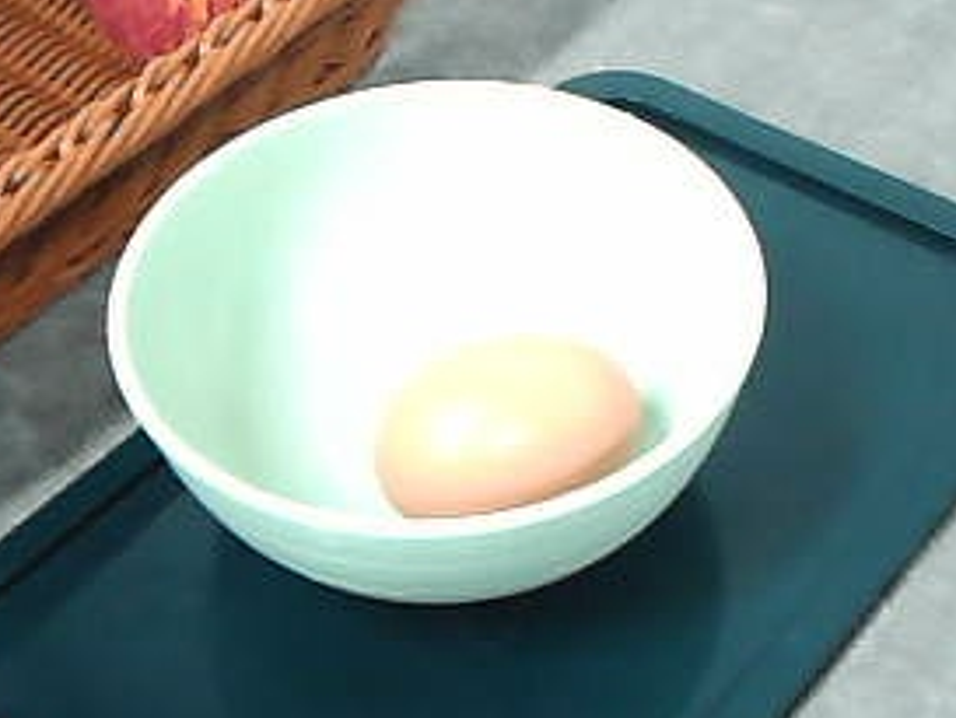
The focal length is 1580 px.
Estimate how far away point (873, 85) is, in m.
0.454
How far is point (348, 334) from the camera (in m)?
0.375
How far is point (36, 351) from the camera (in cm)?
40.2
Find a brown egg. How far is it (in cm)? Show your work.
Location: (513, 425)
Endpoints: (375, 445), (641, 401)
Size in the image = sqrt((641 - 375)^2 + (445 - 401)^2) = 270 px
True size: about 5.7 cm
Depth = focal length * true size / size in the image = 1580 * 5.7 / 270 = 33.4 cm
